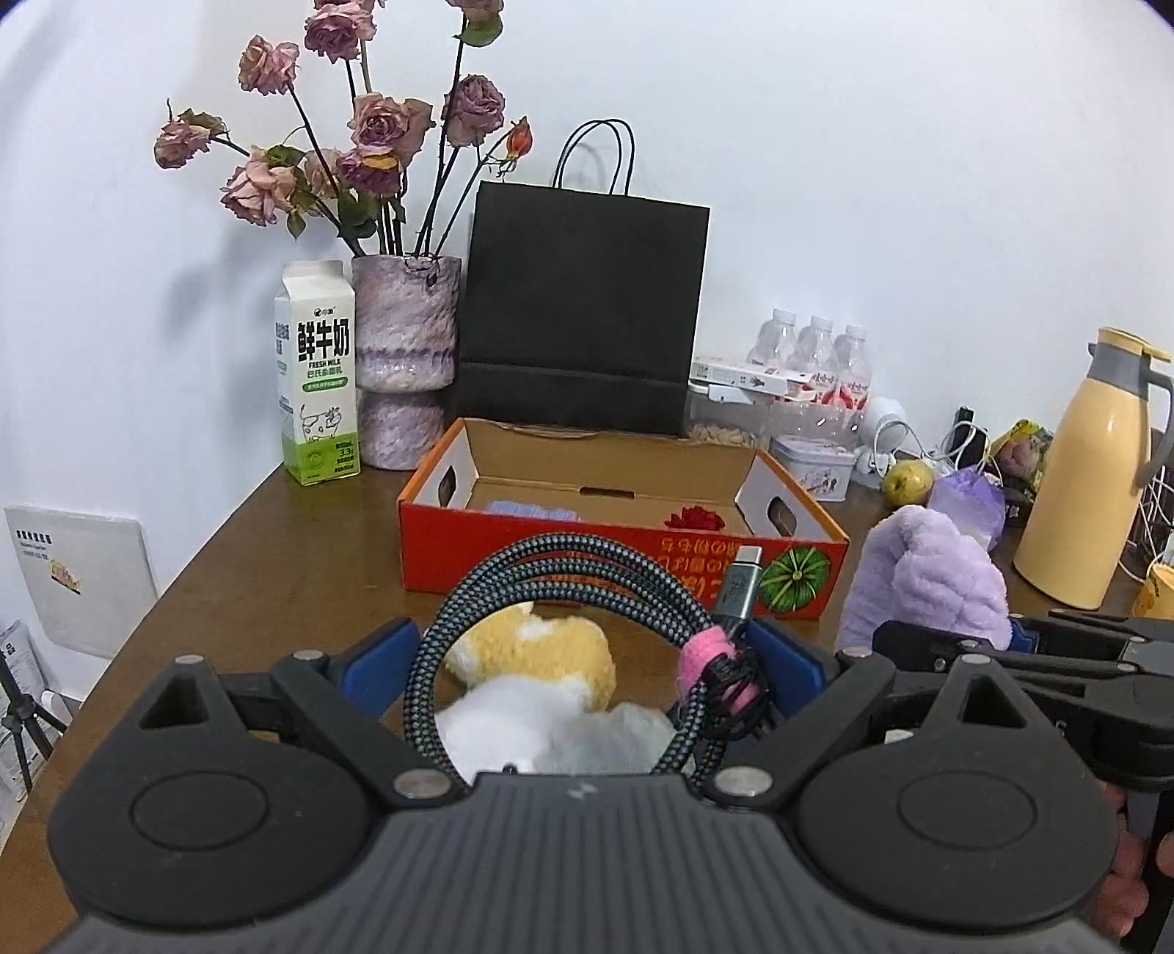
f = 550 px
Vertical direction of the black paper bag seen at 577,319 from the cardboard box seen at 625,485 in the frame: up
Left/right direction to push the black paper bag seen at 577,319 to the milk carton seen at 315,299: left.
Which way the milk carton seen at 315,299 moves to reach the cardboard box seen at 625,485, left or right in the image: right.
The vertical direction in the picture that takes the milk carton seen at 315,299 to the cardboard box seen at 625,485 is down.
